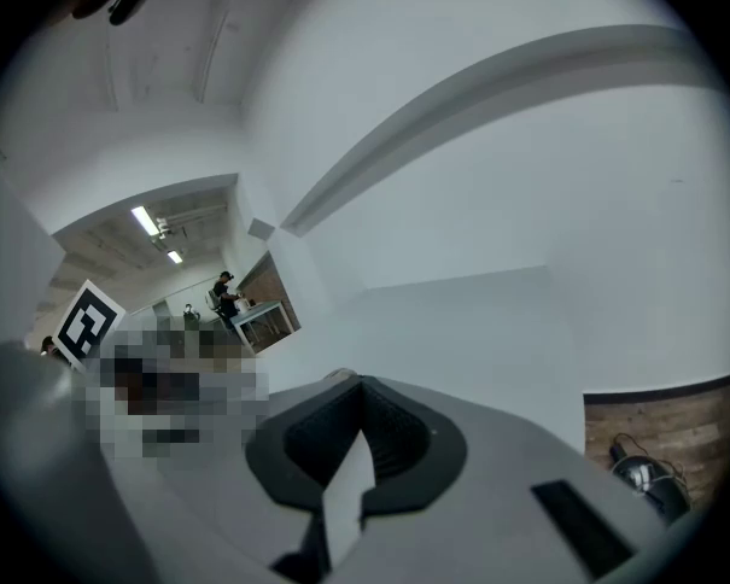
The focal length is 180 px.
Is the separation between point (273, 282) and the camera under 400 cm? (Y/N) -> Y
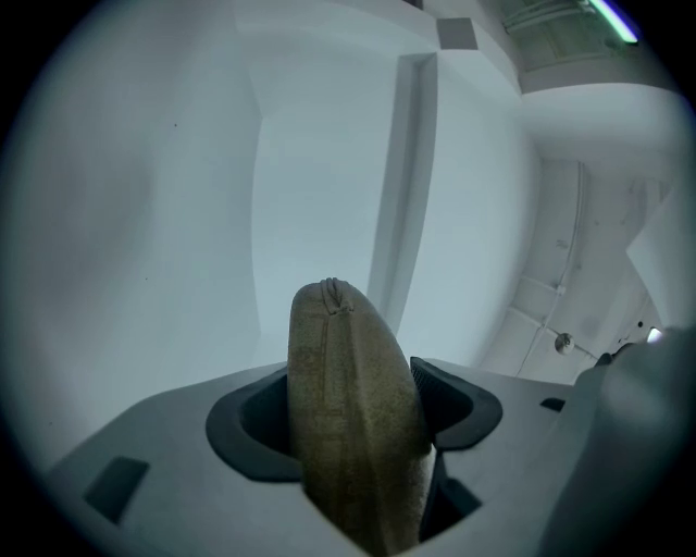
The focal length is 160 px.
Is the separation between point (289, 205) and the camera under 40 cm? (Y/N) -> N
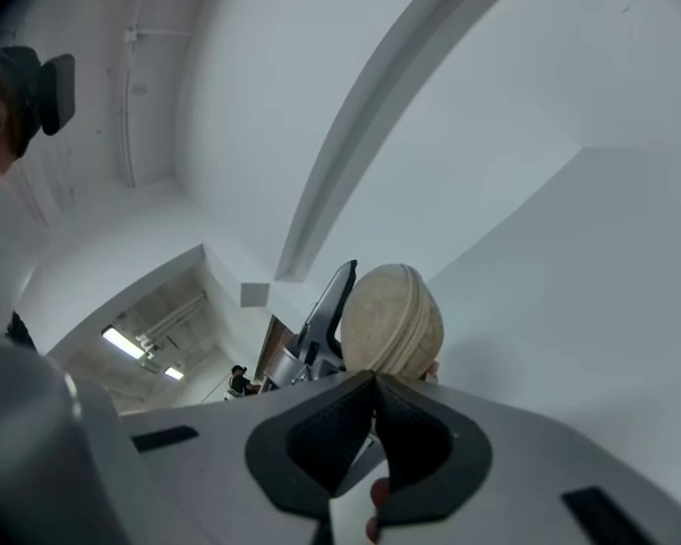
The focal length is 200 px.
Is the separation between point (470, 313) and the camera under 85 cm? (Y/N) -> Y
